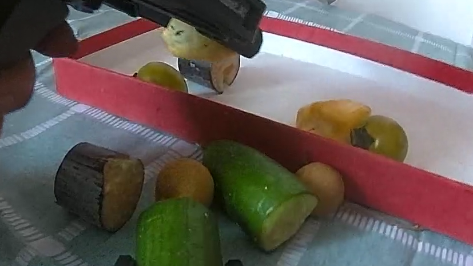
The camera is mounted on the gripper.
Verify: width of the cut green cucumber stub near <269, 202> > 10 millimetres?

yes

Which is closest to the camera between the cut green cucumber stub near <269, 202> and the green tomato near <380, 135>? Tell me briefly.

That would be the cut green cucumber stub.

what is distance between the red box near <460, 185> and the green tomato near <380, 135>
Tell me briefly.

roughly 57 millimetres

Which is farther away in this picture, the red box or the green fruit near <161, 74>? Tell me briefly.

The green fruit is farther.

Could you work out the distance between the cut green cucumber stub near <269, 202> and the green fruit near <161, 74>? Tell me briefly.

Around 132 millimetres, point to point.

